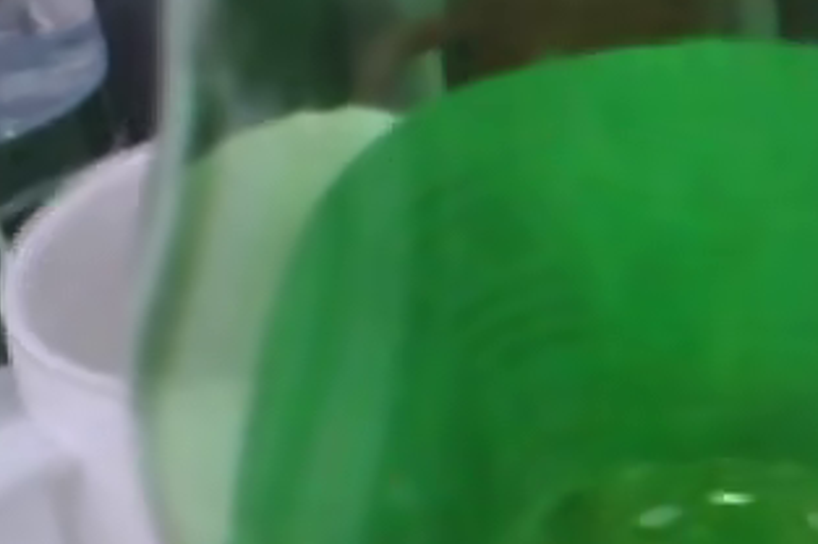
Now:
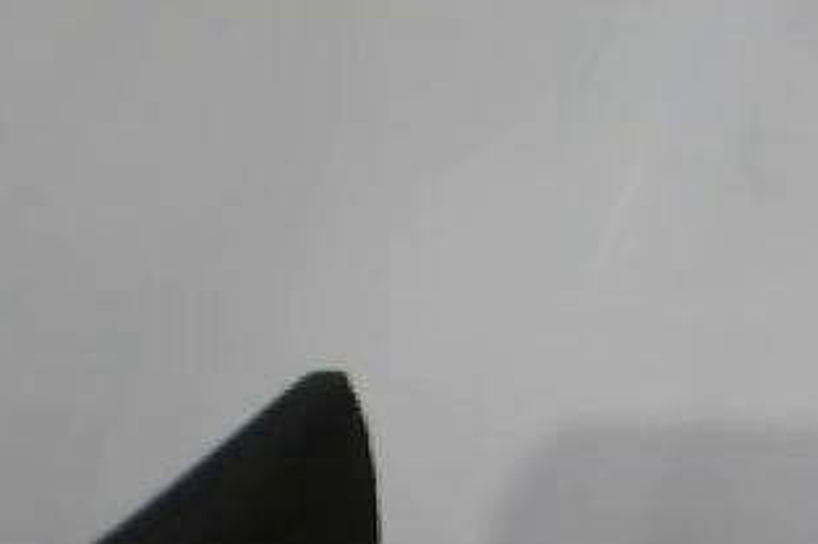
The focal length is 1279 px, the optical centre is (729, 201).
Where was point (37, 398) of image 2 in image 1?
out of view
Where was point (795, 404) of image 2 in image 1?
out of view
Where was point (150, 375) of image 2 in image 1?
out of view
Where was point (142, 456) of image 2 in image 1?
out of view
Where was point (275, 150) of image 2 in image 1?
out of view
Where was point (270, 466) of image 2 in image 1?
on the gripper
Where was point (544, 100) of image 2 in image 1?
out of view
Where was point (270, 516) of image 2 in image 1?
on the gripper
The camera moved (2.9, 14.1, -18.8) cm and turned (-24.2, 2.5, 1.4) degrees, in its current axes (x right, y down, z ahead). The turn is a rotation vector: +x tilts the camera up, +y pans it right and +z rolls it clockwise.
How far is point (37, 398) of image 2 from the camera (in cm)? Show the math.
Match in image 1: out of view, so can't triangulate
Depth ≈ 26.3 cm
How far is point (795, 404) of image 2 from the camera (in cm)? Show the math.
Match in image 1: out of view, so can't triangulate
Depth ≈ 25.9 cm
